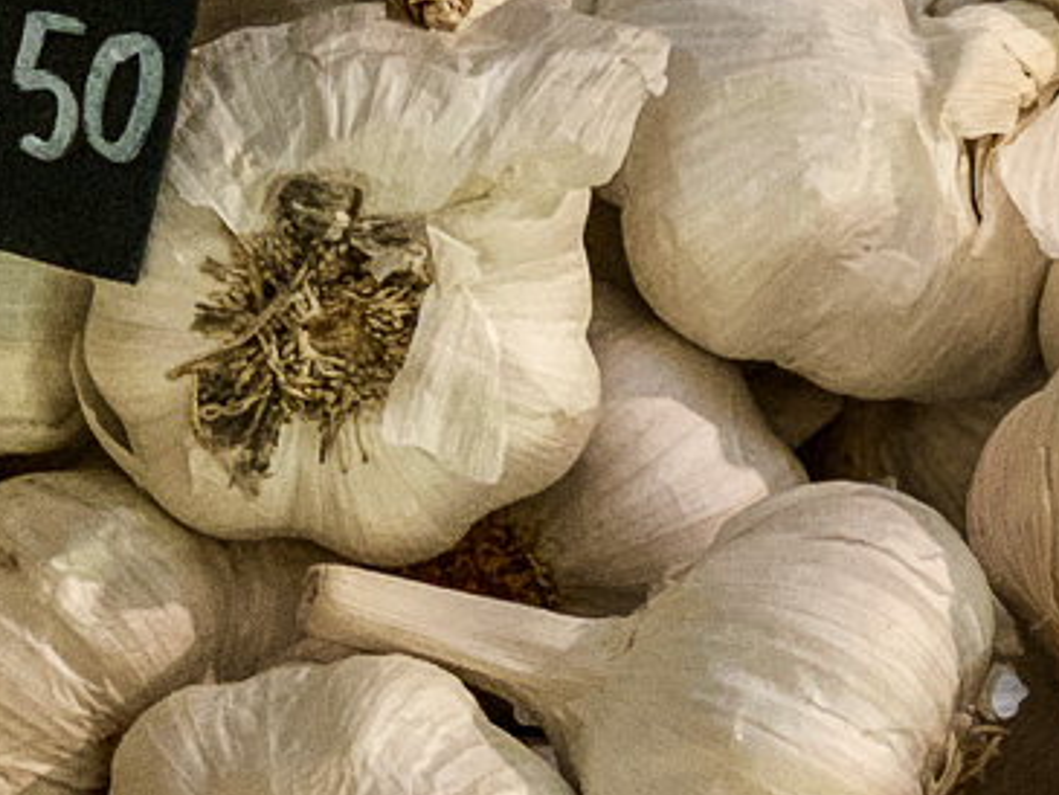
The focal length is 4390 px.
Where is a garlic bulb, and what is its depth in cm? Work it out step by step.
Position in the image: (738, 732)
Opposite edges: (303, 628), (970, 761)
Apparent span = sqrt((970 - 303)^2 + (761 - 628)^2) = 680 px
Physical span ≈ 7.0 cm
Depth = focal length * physical span / apparent span = 4390 * 7.0 / 680 = 45.2 cm
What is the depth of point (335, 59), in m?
0.47
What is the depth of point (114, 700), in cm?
47.4
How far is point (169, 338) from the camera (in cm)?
46.4
